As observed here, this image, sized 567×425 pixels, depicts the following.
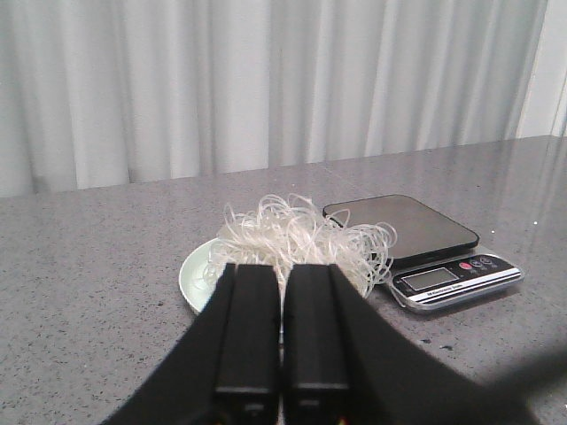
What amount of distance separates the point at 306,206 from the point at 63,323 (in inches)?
13.85

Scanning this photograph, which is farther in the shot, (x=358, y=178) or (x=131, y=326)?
(x=358, y=178)

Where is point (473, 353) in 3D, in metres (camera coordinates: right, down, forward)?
(0.157, 0.134, 0.364)

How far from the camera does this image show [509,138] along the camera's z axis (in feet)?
3.51

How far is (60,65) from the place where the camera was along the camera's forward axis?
0.62m

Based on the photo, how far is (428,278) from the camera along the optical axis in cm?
42.8

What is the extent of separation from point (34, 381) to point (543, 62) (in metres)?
1.14

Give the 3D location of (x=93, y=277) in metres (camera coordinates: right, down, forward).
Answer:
(-0.197, 0.087, 0.451)

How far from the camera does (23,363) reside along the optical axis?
338 millimetres

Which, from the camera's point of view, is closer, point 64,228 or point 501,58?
point 64,228

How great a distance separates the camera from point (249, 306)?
9.3cm

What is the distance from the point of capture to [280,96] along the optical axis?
0.80m

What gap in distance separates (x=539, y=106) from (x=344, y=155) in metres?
0.54

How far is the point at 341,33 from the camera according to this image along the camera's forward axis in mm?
796

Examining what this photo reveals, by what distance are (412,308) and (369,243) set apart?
85 millimetres

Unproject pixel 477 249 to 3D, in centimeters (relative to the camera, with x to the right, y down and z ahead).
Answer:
(21.7, 6.3, 48.9)

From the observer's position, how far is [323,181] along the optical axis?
2.432 feet

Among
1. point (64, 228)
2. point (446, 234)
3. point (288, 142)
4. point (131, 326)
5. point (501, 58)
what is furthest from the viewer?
point (501, 58)

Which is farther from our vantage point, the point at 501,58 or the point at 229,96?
the point at 501,58

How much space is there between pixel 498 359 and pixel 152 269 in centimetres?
33.9

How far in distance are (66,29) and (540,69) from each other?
3.272 ft

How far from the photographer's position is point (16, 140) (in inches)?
25.05

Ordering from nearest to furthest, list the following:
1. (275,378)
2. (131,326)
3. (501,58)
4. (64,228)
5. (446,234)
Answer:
(275,378) < (131,326) < (446,234) < (64,228) < (501,58)
